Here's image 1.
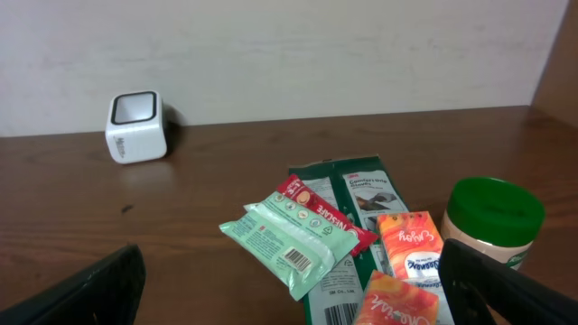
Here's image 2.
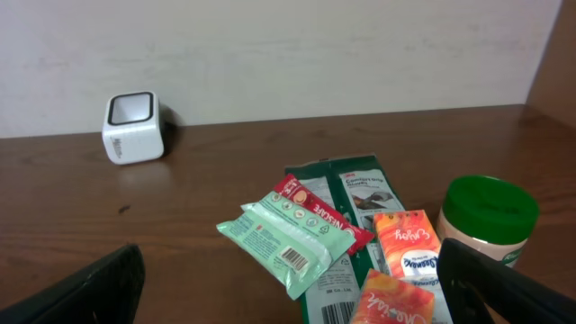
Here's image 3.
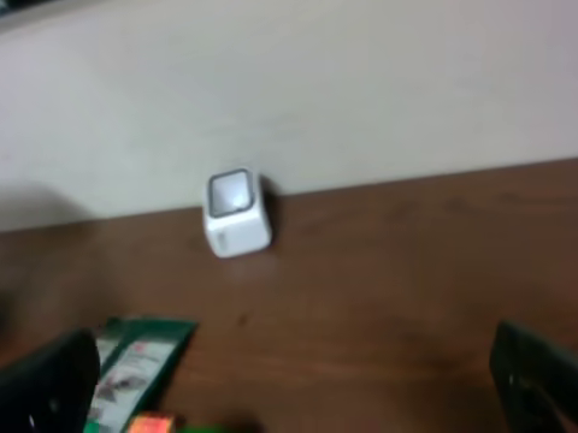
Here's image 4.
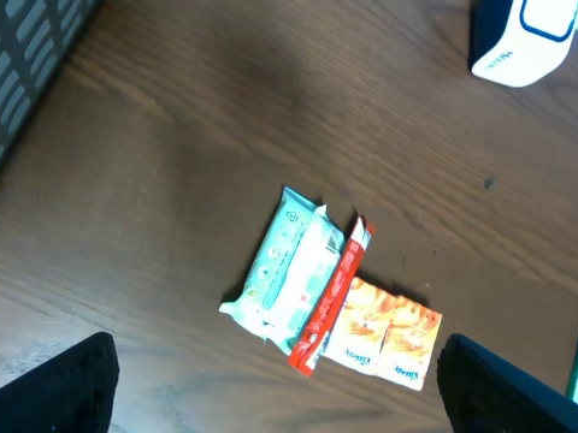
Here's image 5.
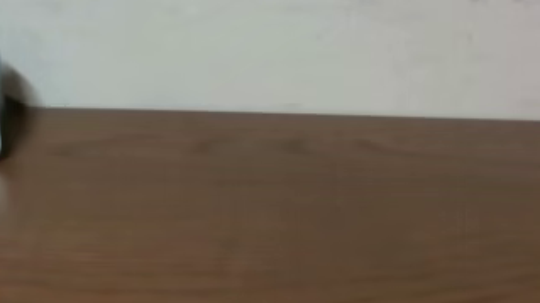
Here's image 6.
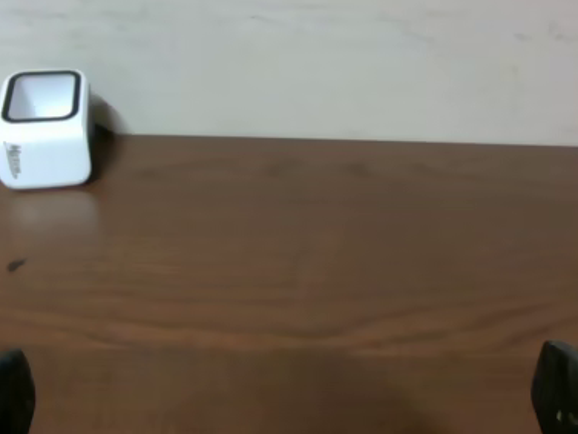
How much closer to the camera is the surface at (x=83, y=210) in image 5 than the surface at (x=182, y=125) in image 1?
20.4 cm
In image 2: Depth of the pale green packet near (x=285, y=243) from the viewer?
about 29.0 cm
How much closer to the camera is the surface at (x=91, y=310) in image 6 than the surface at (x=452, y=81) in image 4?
10.5 cm
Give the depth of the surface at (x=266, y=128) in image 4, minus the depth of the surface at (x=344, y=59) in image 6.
-20.2 cm
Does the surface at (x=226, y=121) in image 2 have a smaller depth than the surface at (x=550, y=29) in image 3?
nope
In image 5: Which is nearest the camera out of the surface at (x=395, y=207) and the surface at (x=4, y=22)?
the surface at (x=395, y=207)
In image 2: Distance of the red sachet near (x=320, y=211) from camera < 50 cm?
yep
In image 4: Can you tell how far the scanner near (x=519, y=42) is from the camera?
about 41.3 cm
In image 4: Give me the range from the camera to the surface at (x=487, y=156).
about 45.7 cm
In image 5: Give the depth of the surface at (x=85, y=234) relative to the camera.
about 39.1 cm
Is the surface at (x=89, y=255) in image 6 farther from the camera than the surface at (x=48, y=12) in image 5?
nope
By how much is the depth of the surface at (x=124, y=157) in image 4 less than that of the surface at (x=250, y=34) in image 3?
21.1 cm
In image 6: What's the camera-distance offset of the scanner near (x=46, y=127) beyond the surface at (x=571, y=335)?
about 12.4 cm
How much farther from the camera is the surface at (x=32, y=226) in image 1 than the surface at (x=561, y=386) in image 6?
27.9 cm
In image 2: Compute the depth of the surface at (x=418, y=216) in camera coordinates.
about 28.8 cm
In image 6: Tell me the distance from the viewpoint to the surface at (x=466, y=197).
about 50.1 cm
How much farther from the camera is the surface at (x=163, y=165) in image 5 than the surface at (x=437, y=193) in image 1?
11.1 cm
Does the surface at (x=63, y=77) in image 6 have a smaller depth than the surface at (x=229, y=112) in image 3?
yep
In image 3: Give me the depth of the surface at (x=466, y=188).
about 58.1 cm
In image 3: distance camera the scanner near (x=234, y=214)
about 57.4 cm
